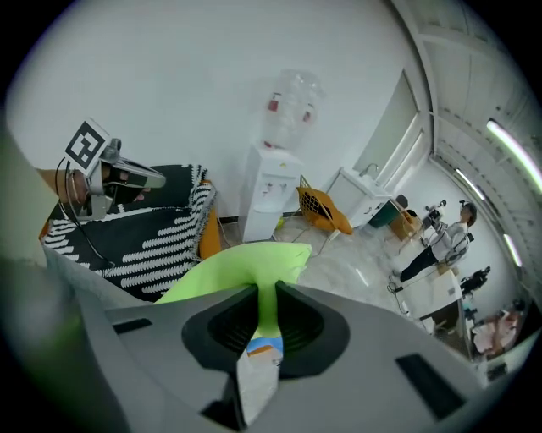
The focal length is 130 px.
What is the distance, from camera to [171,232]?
633 millimetres

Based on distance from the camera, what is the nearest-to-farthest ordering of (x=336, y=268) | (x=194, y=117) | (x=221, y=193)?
1. (x=194, y=117)
2. (x=221, y=193)
3. (x=336, y=268)

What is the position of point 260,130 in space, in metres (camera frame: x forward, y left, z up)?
(0.747, 0.068, 0.606)

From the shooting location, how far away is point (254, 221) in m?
1.017

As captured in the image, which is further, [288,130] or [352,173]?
[352,173]

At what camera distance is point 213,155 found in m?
0.759

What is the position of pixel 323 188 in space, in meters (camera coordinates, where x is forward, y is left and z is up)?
(1.464, -0.650, 0.402)

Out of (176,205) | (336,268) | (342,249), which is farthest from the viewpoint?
(342,249)

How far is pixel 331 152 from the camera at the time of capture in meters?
1.092

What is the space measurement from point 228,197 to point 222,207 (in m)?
0.127

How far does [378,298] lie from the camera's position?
110.4 centimetres

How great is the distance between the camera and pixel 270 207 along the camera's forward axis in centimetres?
94.8

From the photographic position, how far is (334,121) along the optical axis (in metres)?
0.845

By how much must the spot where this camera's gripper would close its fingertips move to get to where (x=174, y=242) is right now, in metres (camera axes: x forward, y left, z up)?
(0.494, 0.525, -0.064)

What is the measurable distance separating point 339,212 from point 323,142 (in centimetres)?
63.9

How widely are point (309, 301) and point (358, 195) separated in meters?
1.473

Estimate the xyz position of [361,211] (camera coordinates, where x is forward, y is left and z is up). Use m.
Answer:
(1.280, -1.036, 0.115)

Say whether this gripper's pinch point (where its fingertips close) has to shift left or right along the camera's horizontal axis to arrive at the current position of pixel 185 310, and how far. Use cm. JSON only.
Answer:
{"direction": "left", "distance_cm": 4.0}

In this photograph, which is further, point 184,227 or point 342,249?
point 342,249

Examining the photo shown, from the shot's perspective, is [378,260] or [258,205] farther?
[378,260]

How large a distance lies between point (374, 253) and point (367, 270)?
479mm

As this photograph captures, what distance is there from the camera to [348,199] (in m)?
1.295

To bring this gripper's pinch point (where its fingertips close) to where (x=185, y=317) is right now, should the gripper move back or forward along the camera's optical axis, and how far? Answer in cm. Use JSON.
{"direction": "back", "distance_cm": 5.8}

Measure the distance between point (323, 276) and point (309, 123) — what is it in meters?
1.281

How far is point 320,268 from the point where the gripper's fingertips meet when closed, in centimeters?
131.0

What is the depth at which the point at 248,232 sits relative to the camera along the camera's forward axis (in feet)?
3.621

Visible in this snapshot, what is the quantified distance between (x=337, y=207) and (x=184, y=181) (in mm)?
1545
